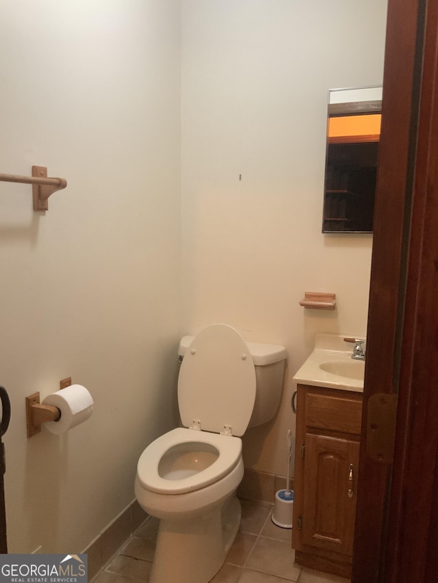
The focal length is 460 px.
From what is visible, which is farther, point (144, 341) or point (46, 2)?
point (144, 341)

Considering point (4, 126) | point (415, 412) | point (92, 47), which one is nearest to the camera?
point (415, 412)

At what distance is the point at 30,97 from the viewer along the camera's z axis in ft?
4.48

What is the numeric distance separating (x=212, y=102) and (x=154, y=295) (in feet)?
3.18

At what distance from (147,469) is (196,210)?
4.03 ft

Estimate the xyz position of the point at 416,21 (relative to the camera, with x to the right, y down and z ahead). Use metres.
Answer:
(0.25, -0.34, 0.58)

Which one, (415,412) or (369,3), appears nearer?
(415,412)

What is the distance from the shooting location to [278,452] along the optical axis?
227cm

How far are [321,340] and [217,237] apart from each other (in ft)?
2.33

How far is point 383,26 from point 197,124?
2.97 ft

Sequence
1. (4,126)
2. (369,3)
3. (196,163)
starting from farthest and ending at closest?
(196,163) > (369,3) > (4,126)

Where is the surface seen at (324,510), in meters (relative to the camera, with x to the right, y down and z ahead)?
(0.41, 0.85, 1.76)

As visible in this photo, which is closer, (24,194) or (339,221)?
(24,194)

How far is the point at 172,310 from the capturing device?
2.30 meters

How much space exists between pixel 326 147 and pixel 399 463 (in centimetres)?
164

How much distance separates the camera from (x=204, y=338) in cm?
209

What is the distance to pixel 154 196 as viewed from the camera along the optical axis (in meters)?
2.07

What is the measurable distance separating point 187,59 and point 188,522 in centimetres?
205

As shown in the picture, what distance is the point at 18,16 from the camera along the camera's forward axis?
4.25ft

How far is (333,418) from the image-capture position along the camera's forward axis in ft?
5.61

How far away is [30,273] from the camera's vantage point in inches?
55.6

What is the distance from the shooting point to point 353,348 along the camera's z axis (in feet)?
6.73

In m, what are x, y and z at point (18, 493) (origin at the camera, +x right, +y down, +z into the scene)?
(-0.62, 0.63, 1.42)
